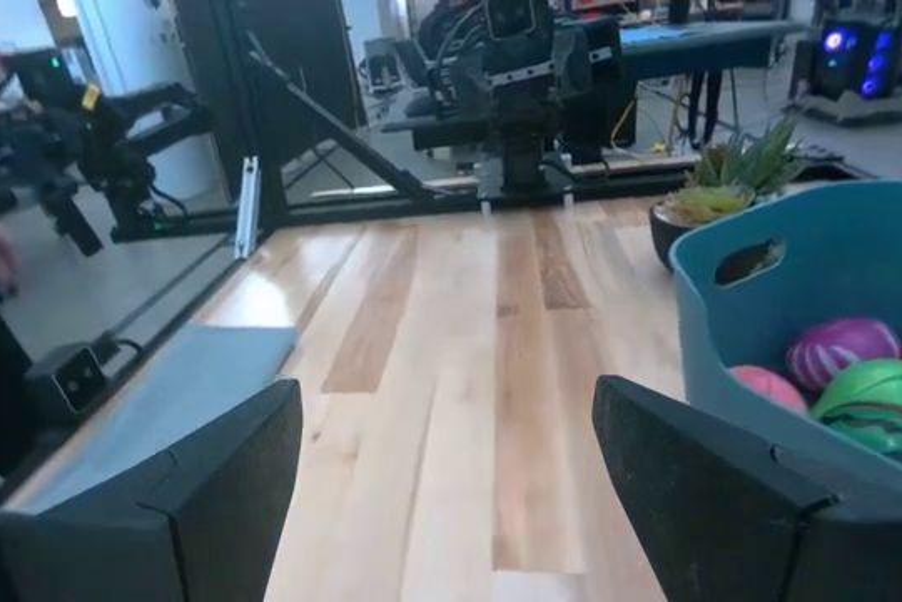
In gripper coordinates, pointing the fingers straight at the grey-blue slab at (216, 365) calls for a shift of 6.4 inches left and 5.9 inches down.
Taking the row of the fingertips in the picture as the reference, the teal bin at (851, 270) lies above it.
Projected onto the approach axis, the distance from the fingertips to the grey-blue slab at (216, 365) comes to 12.2 inches.
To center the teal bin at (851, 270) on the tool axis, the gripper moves 10.6 inches right and 1.6 inches down.
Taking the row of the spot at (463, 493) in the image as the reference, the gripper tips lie above it.
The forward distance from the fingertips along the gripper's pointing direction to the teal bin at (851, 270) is 8.7 inches.
